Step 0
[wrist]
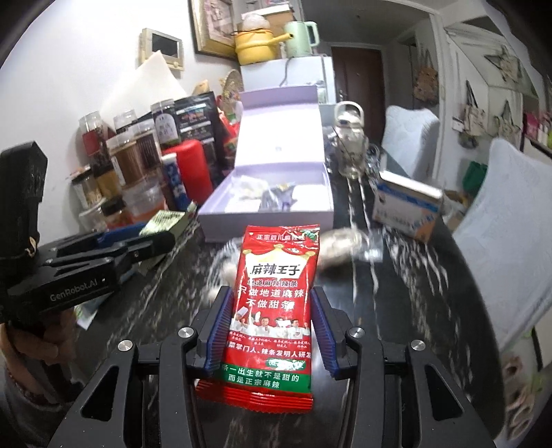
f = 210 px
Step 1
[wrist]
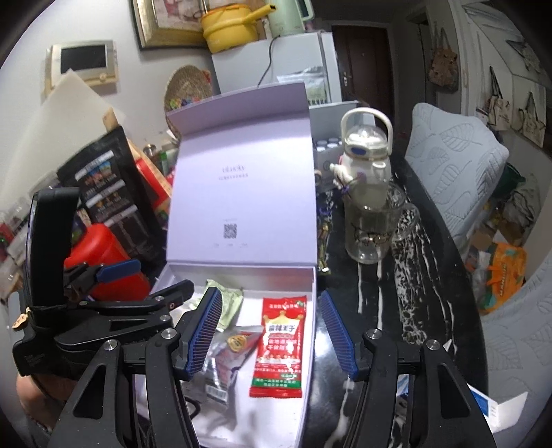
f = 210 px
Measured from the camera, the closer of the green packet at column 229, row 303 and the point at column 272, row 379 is the point at column 272, row 379.
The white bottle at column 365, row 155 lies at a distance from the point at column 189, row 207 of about 28.7 cm.
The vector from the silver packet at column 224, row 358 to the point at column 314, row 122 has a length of 48.9 cm.
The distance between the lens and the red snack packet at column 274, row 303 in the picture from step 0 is 11.5 cm.
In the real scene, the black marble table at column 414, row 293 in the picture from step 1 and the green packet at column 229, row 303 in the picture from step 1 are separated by 26.3 cm, point to point.
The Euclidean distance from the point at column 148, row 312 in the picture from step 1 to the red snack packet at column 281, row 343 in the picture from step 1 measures 16.0 cm.
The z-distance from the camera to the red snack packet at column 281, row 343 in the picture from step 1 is 22.6 cm.
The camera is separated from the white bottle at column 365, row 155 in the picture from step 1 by 30.2 cm.
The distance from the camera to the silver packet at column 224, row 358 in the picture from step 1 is 18.9 cm.
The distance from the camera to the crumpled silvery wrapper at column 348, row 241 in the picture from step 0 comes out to 27.2 cm.
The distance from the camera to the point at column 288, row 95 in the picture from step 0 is 51.2 cm.
